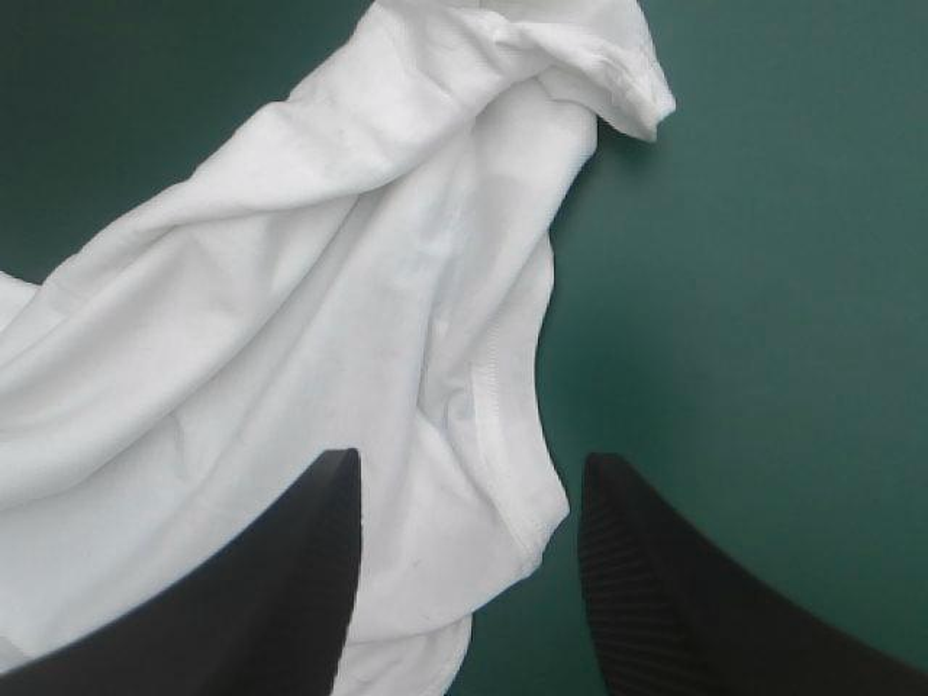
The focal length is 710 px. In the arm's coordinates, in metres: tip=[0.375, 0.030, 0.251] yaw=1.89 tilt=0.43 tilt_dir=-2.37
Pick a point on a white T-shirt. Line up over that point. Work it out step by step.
White T-shirt: at (340, 286)
Spot straight below the gripper: (546, 406)
Offset right in the picture ≈ -0.083 m
Offset up in the picture ≈ 0.046 m
Picture right, in the arm's axes = (cos(yaw), sin(yaw)) = (cos(1.89), sin(1.89)) = (-0.314, 0.949)
Picture up, in the arm's axes = (-sin(yaw), cos(yaw)) = (-0.949, -0.314)
Move = offset right · picture right + offset up · picture up = -0.083 · (-0.314, 0.949) + 0.046 · (-0.949, -0.314) = (-0.018, -0.093) m
Goal = tip + move = (0.375, 0.030) + (-0.018, -0.093) = (0.357, -0.063) m
Distance to move = √((-0.018)² + (-0.093)²) = 0.095 m
Already lined up (within 0.02 m)? 0.095 ≥ 0.02, so no
